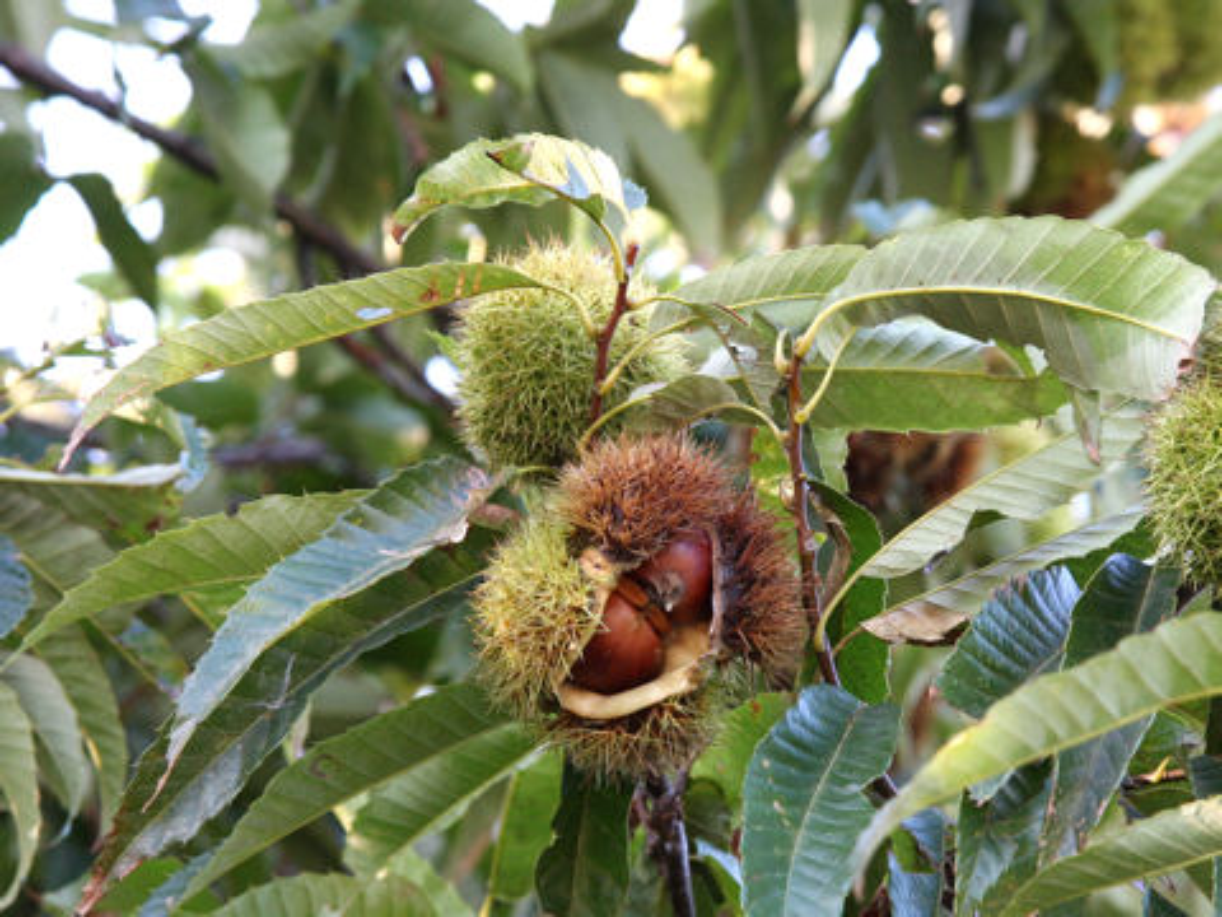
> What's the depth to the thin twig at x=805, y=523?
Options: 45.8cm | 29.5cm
45.8cm
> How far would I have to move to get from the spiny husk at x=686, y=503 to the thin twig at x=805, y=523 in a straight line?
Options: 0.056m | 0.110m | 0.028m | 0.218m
0.028m
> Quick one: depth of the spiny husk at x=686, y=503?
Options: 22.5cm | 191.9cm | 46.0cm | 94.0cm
46.0cm
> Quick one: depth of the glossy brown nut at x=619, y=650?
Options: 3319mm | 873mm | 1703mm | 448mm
448mm
